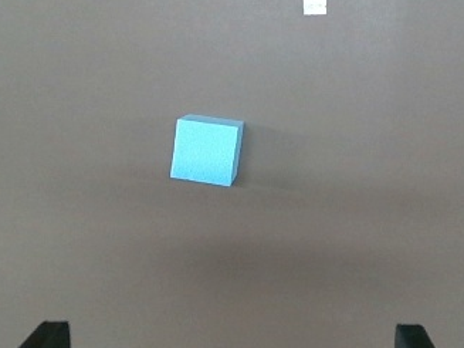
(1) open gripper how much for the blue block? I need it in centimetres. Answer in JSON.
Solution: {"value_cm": 6.3}
